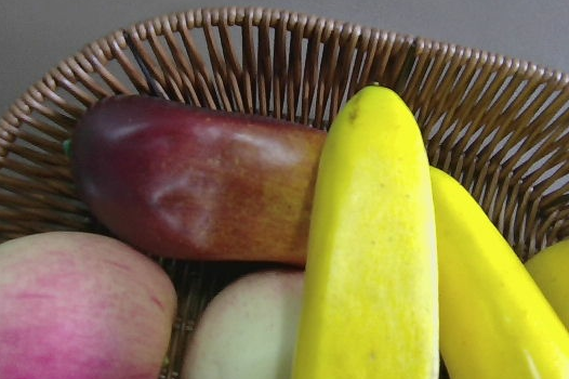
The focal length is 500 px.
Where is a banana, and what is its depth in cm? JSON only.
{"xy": [365, 364], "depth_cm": 11.4}
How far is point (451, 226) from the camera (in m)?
0.166
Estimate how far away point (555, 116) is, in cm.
20.1
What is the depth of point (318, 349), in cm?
11.6
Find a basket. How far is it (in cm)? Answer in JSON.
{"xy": [541, 146], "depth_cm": 21.2}
